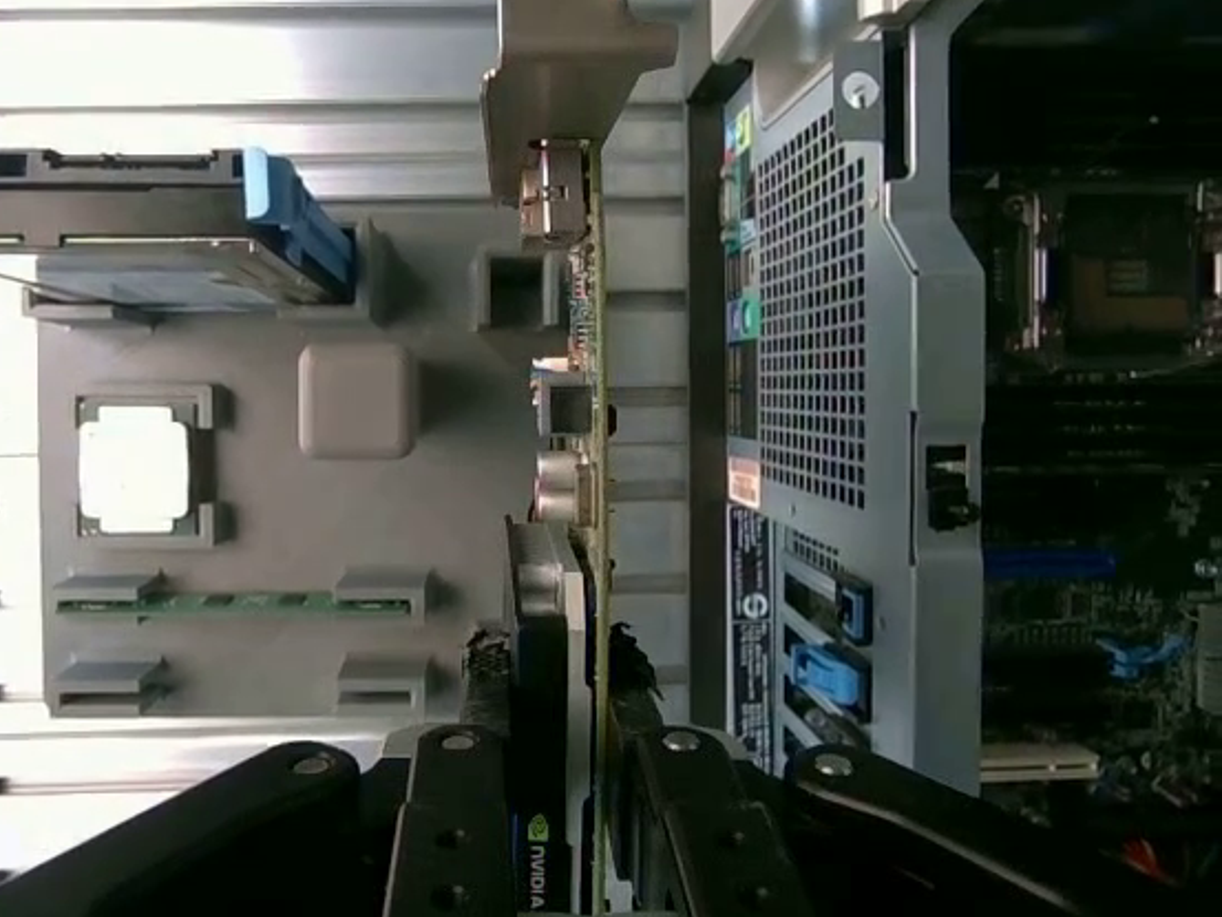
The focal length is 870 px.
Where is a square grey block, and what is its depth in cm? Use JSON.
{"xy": [354, 383], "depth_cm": 21.7}
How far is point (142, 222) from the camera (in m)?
0.20
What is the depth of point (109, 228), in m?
0.20
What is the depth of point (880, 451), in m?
0.21
